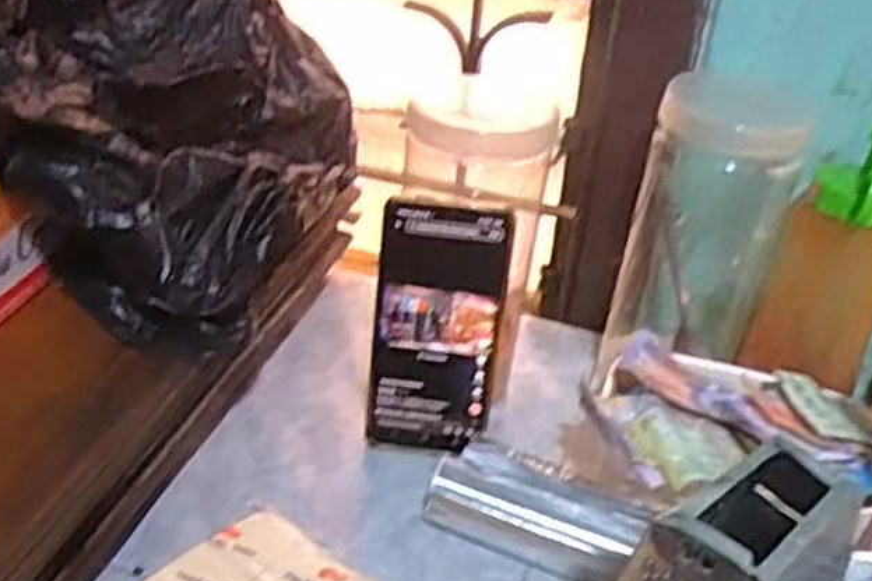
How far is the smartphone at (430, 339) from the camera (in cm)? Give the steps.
Edge pixels: (453, 205), (424, 450)
Real size parallel to the image plane ≈ 15.1 cm
Size in pixels = √((453 − 424)² + (450 − 205)²) = 247 px
Focal length ≈ 930 px
Depth = focal length × real size / size in pixels = 930 × 15.1 / 247 = 56.9 cm
